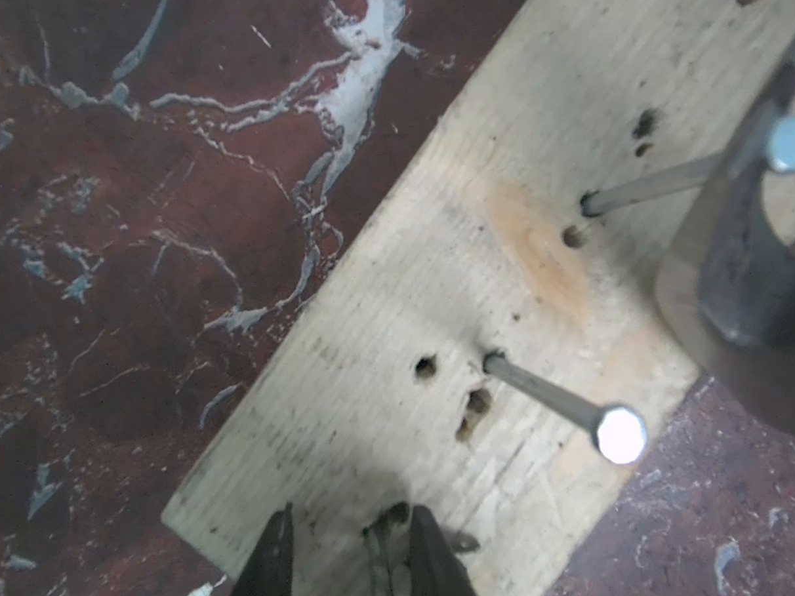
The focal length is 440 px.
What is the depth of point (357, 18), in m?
0.138
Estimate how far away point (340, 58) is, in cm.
13.8
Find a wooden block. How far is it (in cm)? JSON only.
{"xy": [663, 12], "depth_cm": 10.0}
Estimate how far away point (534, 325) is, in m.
0.099
